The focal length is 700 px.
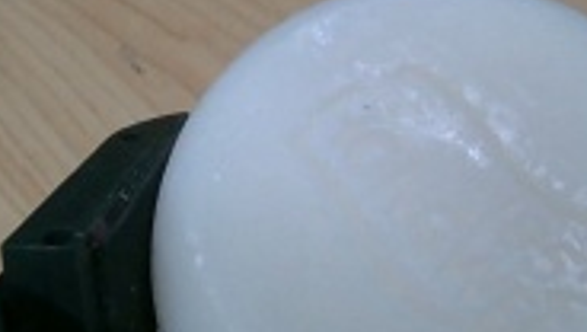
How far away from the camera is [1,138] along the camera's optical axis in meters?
0.25

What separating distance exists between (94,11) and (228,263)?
23.5 centimetres

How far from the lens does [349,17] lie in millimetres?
81

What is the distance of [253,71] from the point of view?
8.1cm

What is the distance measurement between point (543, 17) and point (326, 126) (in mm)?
30

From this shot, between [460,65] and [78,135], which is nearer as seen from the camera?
[460,65]

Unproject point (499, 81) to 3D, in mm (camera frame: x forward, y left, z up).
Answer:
(74, -23, 9)

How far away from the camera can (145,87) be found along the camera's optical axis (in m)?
0.25

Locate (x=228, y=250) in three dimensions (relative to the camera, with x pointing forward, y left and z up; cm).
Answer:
(7.2, 0.6, -0.8)

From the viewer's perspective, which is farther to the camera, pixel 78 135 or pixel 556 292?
pixel 78 135

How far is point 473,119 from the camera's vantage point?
0.238 ft

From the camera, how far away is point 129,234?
0.08 m

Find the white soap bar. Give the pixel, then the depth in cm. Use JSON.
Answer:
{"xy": [454, 244], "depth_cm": 6.8}

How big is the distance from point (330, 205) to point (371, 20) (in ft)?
0.08

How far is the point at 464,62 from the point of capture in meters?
0.08

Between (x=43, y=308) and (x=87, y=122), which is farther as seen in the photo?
(x=87, y=122)

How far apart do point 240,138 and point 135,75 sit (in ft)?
0.63

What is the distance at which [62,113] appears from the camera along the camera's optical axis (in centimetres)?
25.5
